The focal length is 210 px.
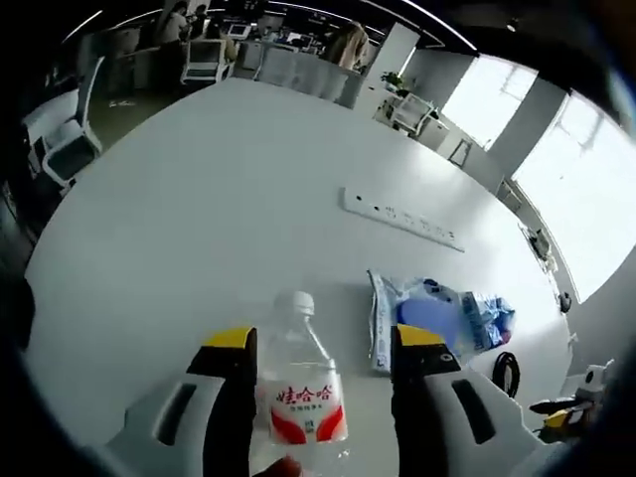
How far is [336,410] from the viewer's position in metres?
0.098

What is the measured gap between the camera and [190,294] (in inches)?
6.23

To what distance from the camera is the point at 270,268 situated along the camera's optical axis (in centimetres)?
20.7

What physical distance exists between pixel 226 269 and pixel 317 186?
189mm

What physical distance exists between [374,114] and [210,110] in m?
2.868

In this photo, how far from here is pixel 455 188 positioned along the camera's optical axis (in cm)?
60.8

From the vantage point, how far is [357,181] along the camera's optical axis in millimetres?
366

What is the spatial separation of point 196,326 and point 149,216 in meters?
0.143

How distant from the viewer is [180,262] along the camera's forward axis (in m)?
0.171

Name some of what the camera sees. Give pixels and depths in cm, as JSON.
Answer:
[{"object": "bottle", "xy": [301, 392], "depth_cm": 9.9}, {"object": "blue packet", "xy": [438, 317], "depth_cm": 22.5}]

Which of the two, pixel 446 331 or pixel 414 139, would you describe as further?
pixel 414 139

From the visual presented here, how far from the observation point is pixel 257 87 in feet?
1.846

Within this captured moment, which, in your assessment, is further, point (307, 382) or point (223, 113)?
point (223, 113)

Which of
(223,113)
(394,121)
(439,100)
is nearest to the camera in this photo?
(223,113)

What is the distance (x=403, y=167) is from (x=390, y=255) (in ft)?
1.081

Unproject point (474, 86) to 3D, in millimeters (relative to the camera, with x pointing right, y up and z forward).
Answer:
(2776, 2756, 2367)

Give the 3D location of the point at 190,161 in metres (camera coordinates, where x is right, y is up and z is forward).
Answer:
(-0.202, 0.112, 0.255)

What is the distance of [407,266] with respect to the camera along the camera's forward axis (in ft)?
0.919
